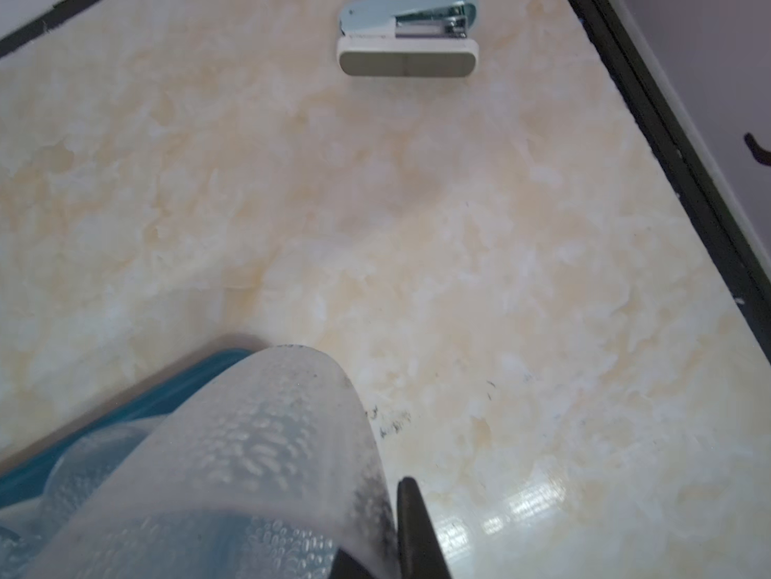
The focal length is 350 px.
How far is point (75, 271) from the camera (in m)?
0.292
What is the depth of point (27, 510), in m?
0.272
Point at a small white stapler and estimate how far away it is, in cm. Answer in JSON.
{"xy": [407, 40], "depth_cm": 25.5}
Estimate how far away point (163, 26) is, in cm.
30.2
